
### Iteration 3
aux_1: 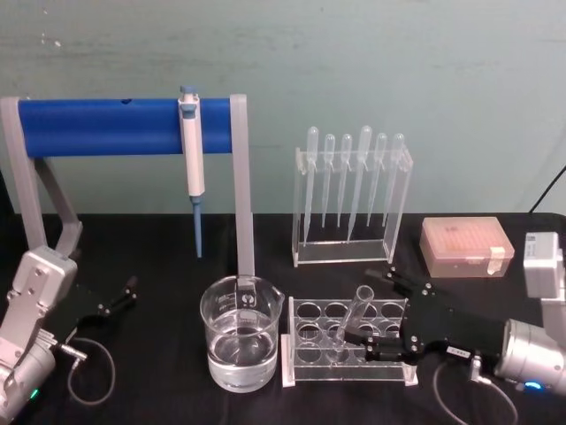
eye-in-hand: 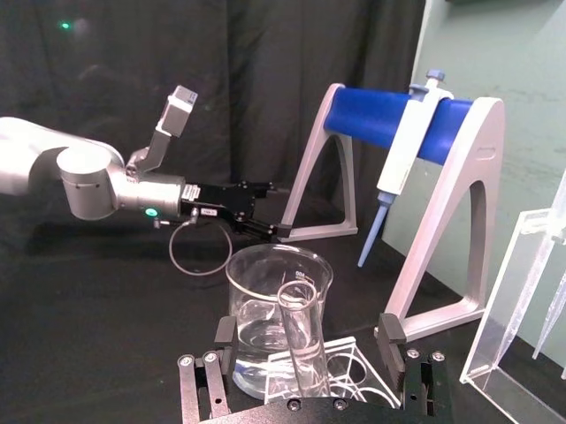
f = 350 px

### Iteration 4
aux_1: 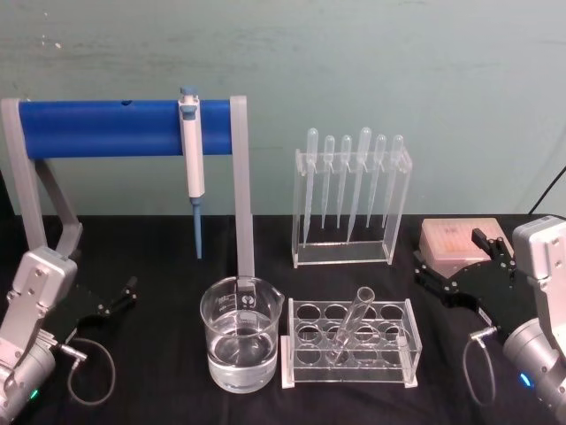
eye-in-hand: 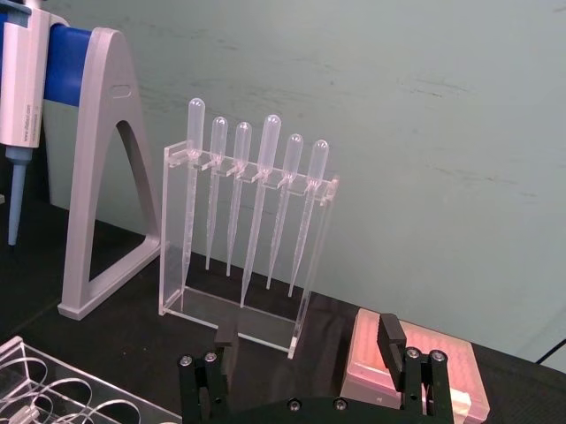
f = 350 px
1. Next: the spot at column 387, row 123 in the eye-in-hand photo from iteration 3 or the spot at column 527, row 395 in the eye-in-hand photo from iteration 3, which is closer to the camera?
the spot at column 527, row 395 in the eye-in-hand photo from iteration 3
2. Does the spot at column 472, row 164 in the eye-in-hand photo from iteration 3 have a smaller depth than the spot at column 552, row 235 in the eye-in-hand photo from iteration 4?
yes
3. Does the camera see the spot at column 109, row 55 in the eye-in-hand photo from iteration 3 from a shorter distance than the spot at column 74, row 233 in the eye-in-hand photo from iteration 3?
no
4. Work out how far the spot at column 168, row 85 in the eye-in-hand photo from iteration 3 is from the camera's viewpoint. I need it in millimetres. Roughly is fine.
806 mm
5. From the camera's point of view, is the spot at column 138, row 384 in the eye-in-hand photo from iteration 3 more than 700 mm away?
no
